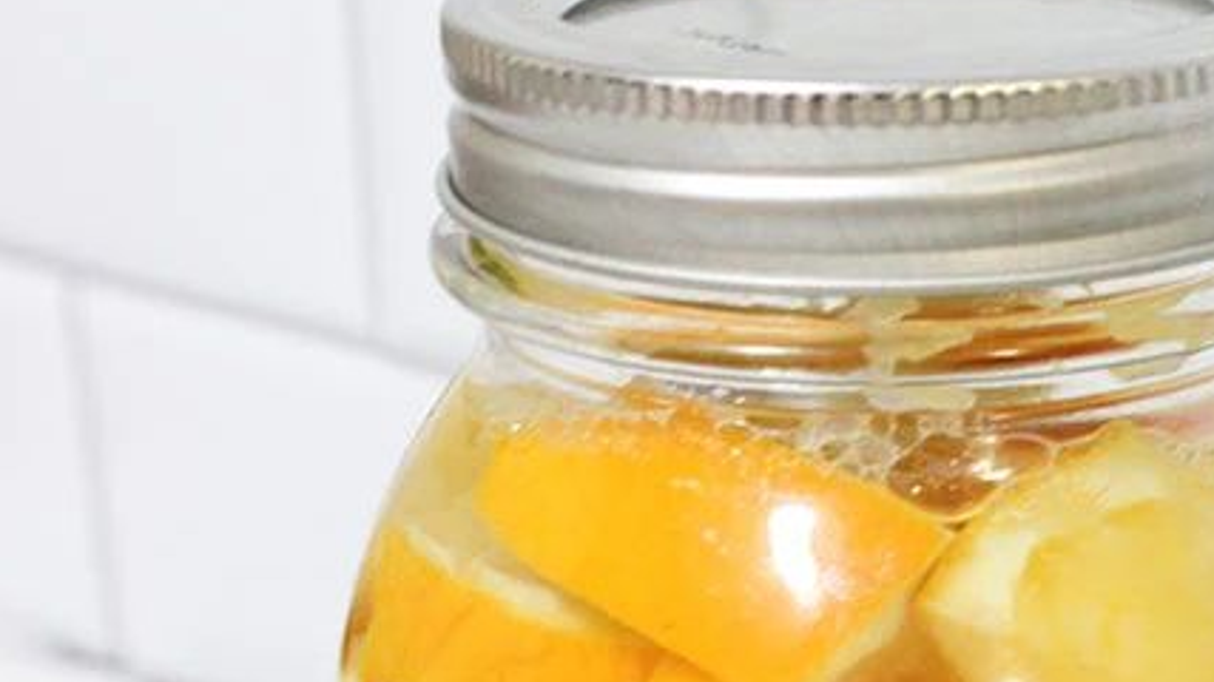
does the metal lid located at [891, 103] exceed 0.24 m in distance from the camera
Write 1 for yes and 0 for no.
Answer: 1
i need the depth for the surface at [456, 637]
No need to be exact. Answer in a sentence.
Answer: Its depth is about 0.39 m.
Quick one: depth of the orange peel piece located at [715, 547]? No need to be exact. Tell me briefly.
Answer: About 0.37 m.
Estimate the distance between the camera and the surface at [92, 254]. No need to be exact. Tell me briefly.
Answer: Roughly 0.69 m.
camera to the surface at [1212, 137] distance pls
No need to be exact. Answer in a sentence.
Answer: It's 0.37 m away.
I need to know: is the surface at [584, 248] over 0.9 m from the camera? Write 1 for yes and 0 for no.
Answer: 0
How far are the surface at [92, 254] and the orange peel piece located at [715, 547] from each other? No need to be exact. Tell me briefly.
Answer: About 0.35 m.
